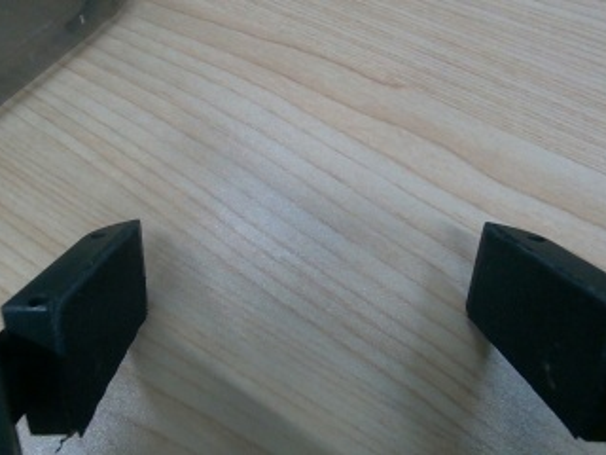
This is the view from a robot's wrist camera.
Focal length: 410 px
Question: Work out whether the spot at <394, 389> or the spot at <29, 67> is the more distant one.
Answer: The spot at <29, 67>

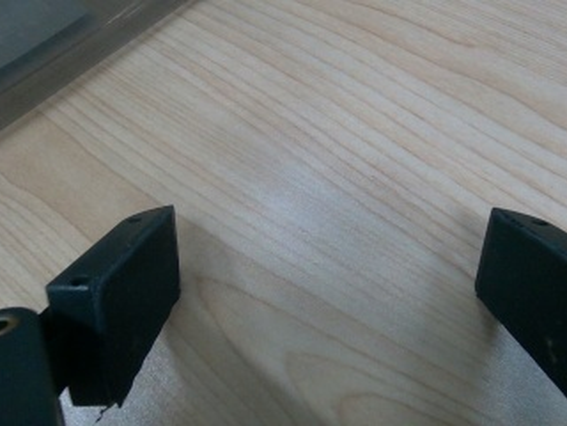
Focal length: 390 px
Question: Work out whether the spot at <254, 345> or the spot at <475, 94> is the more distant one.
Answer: The spot at <475, 94>

